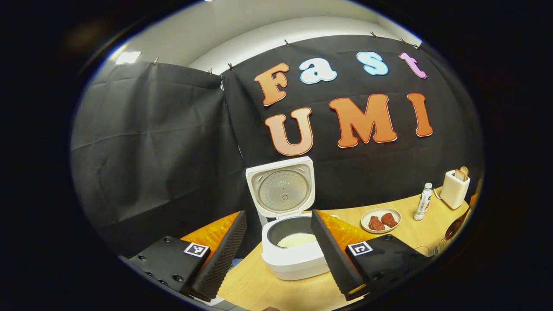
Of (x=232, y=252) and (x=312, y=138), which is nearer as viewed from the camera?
(x=232, y=252)

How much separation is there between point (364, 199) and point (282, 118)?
2.515 ft

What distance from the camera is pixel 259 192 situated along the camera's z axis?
473 millimetres

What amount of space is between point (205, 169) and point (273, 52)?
3.517 ft

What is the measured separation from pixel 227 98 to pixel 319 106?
0.794m

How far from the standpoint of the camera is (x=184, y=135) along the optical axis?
2.119ft

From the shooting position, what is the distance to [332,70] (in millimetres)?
610

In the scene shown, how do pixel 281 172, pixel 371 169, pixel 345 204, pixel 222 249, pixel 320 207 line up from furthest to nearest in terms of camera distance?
pixel 320 207 > pixel 345 204 > pixel 371 169 > pixel 281 172 > pixel 222 249

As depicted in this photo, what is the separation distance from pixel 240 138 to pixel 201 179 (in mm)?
500

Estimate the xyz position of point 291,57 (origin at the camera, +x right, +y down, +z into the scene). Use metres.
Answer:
(0.104, -0.780, 0.714)

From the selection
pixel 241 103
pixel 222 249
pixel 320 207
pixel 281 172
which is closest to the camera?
pixel 222 249

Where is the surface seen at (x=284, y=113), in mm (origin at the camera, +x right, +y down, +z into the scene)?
(48, -311, 832)

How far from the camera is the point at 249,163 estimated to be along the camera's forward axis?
42.30 inches

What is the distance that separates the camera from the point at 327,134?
0.720 metres

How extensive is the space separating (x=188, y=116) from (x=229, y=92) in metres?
0.505

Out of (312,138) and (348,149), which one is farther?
(312,138)

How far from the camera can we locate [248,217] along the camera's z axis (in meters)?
1.001

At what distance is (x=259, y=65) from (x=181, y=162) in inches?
37.60

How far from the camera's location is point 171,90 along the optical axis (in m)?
0.578

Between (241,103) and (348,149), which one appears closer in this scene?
(348,149)

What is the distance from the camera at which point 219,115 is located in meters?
0.956

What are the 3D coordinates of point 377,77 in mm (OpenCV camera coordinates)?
(565, -503, 488)

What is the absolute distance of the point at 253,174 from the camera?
44.1cm
